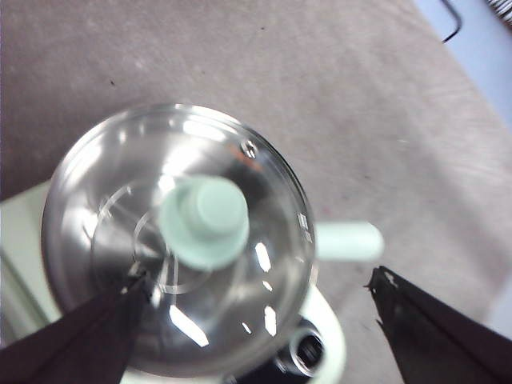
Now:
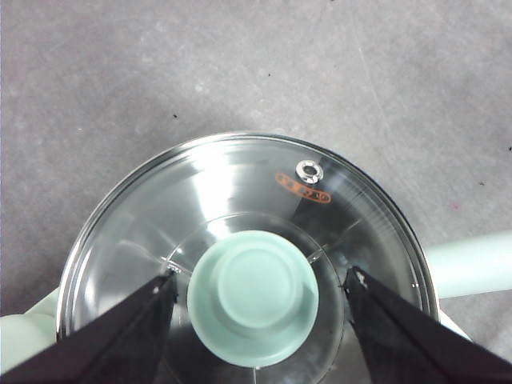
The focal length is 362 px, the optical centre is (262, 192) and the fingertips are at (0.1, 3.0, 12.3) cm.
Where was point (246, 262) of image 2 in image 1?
[215, 190]
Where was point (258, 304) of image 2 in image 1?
[221, 215]
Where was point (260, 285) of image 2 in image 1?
[223, 205]
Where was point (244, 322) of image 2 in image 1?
[212, 226]
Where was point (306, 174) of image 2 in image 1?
[247, 150]
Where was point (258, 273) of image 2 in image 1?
[222, 197]
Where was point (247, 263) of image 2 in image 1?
[216, 190]
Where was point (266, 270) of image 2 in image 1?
[227, 197]
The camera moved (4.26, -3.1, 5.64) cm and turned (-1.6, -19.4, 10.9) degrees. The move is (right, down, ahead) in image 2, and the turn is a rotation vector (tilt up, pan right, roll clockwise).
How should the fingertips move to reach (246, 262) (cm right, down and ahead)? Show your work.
Match in image 1: (215, 190)
Lens distortion: small
Corrected for the turn = (215, 190) rotated by (1.6, 19.4, -10.9) degrees = (338, 177)
Shift in x = 338 - 246 = 92 px
Pixels from centre = 338 - 262 = 76 px
Depth = (focal length · move right - pixels from centre · move ahead) / shift = (362 · 4.26 - 76 · 5.64) / 92 = (1542.12 - 428.64) / 92 = 1113.48 / 92 = 12.1 cm
Right of the camera = (x - centre x) · depth / focal length = (246 - 262) · 12.1 / 362 = -0.5 cm
Down from the camera = (y - centre y) · depth / focal length = (262 - 192) · 12.1 / 362 = 2.3 cm
Offset = (right, down, depth) - fingertips = (-0.5, 2.3, 12.1) - (0.1, 3.0, 12.3) = (-0.6, -0.7, -0.2) cm
If I closed now, would that point be between the fingertips? yes
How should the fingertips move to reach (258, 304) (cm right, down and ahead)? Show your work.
Match in image 1: (221, 215)
Lens distortion: small
Corrected for the turn = (221, 215) rotated by (1.6, 19.4, -10.9) degrees = (349, 201)
Shift in y = 201 - 304 = -103 px
Pixels from centre = 201 - 192 = 9 px
Depth = (focal length · move down - pixels from centre · move ahead) / shift = (362 · (-3.1) - 9 · 5.64) / (-103) = (-1122.2 - 50.76) / (-103) = -1172.96 / (-103) = 11.4 cm
Right of the camera = (x - centre x) · depth / focal length = (258 - 262) · 11.4 / 362 = -0.1 cm
Down from the camera = (y - centre y) · depth / focal length = (304 - 192) · 11.4 / 362 = 3.5 cm
Offset = (right, down, depth) - fingertips = (-0.1, 3.5, 11.4) - (0.1, 3.0, 12.3) = (-0.2, 0.5, -0.9) cm
If I closed now, would that point be between the fingertips? yes
